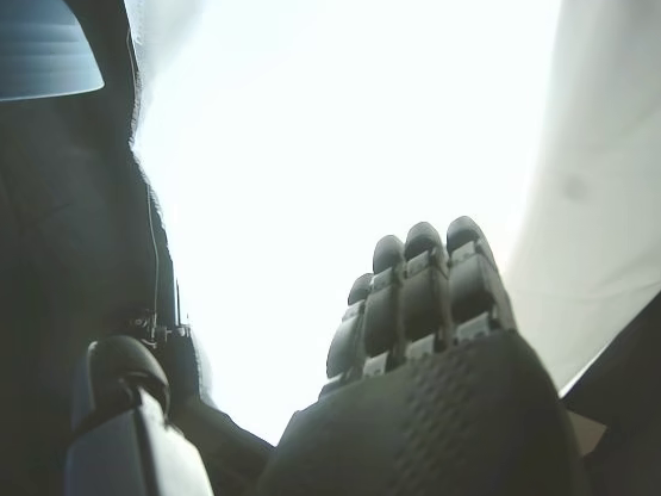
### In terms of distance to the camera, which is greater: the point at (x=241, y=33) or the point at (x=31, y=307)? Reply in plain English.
Of the pair the point at (x=241, y=33) and the point at (x=31, y=307), the one farther out is the point at (x=31, y=307).

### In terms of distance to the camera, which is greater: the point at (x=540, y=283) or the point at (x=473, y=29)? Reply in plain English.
Of the pair the point at (x=540, y=283) and the point at (x=473, y=29), the one farther out is the point at (x=540, y=283).

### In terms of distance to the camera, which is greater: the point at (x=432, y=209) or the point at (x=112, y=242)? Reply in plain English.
Of the pair the point at (x=432, y=209) and the point at (x=112, y=242), the one farther out is the point at (x=112, y=242).

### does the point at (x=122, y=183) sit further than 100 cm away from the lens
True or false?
False

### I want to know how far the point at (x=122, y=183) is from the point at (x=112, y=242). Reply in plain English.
The direct distance between the point at (x=122, y=183) and the point at (x=112, y=242) works out to 9.1 cm.

